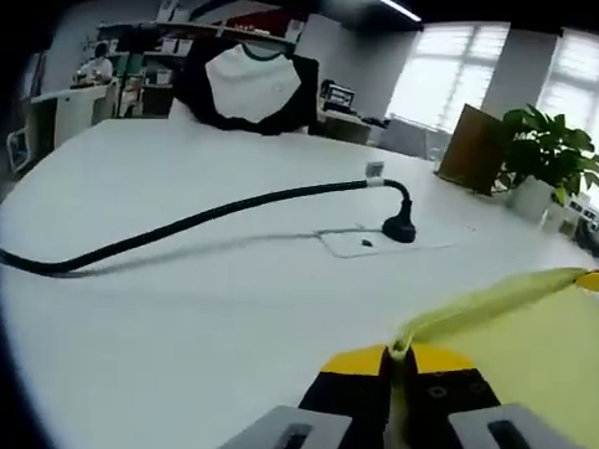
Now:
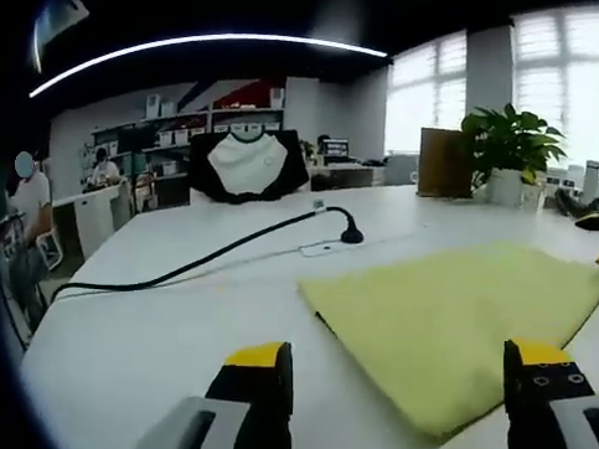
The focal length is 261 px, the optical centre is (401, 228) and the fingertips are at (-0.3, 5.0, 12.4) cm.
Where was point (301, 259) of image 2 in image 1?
[332, 259]
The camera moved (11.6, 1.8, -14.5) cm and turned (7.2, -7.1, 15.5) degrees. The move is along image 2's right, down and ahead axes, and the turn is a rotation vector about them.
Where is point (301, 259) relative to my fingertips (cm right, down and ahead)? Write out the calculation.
Same point in image 1: (332, 259)
Lens distortion: small
Without the rotation = (332, 259) rotated by (-7.2, 7.1, -15.5) degrees = (379, 305)
Parallax in x = 379 - 301 = 78 px
Pixels from centre = 379 - 401 = -22 px
Depth = (focal length * move right - pixels from centre * move ahead) / parallax = (261 * 11.6 - (-22) * (-14.5)) / 78 = (3027.6 - 319) / 78 = 2708.6 / 78 = 34.7 cm
Right of the camera: about -14.0 cm
Down from the camera: about 4.4 cm
Offset = (right, down, depth) - fingertips = (-14.0, 4.4, 34.7) - (-0.3, 5.0, 12.4) = (-13.7, -0.6, 22.3) cm
Between the fingers? no
